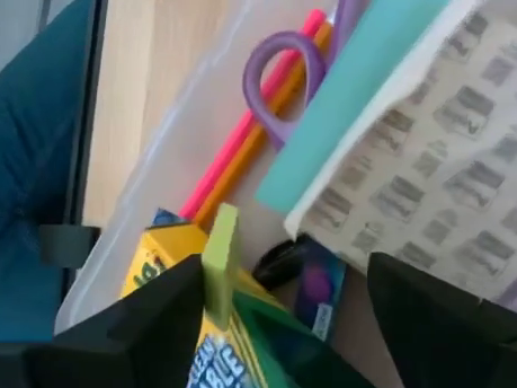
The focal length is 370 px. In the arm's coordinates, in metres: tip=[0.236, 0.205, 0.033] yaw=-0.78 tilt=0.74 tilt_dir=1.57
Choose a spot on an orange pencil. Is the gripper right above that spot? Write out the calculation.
Orange pencil: at (284, 99)
Where the gripper would land: (319, 264)
Offset right in the image ≈ -0.017 m
Offset up in the image ≈ 0.069 m
Image right, in the arm's axes = (cos(yaw), sin(yaw)) = (cos(-0.78), sin(-0.78)) = (0.711, -0.703)
Image up, in the arm's axes = (-sin(yaw), cos(yaw)) = (0.703, 0.711)
Move = offset right × image right + offset up × image up = -0.017 × (0.711, -0.703) + 0.069 × (0.703, 0.711) = (0.036, 0.061) m
New position = tip + move = (0.236, 0.205) + (0.036, 0.061) = (0.272, 0.266) m
Distance to move = √(0.036² + 0.061²) = 0.071 m
Lined up (within 0.02 m)? 0.071 ≥ 0.02, so no
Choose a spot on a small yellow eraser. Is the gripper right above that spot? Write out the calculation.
Small yellow eraser: at (221, 254)
Where the gripper would land: (319, 264)
Offset right in the image ≈ -0.012 m
Offset up in the image ≈ 0.002 m
Image right, in the arm's axes = (cos(yaw), sin(yaw)) = (cos(-0.78), sin(-0.78)) = (0.711, -0.703)
Image up, in the arm's axes = (-sin(yaw), cos(yaw)) = (0.703, 0.711)
Move = offset right × image right + offset up × image up = -0.012 × (0.711, -0.703) + 0.002 × (0.703, 0.711) = (-0.007, 0.010) m
New position = tip + move = (0.236, 0.205) + (-0.007, 0.010) = (0.229, 0.215) m
Distance to move = √((-0.007)² + 0.010²) = 0.012 m
Lined up (within 0.02 m)? 0.012 < 0.02, so yes
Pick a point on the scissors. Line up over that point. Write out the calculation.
Scissors: at (286, 40)
Where the gripper would land: (319, 264)
Offset right in the image ≈ -0.007 m
Offset up in the image ≈ 0.083 m
Image right, in the arm's axes = (cos(yaw), sin(yaw)) = (cos(-0.78), sin(-0.78)) = (0.711, -0.703)
Image up, in the arm's axes = (-sin(yaw), cos(yaw)) = (0.703, 0.711)
Move = offset right × image right + offset up × image up = -0.007 × (0.711, -0.703) + 0.083 × (0.703, 0.711) = (0.053, 0.064) m
New position = tip + move = (0.236, 0.205) + (0.053, 0.064) = (0.289, 0.269) m
Distance to move = √(0.053² + 0.064²) = 0.083 m
Lined up before moving (within 0.02 m)? 0.083 ≥ 0.02, so no
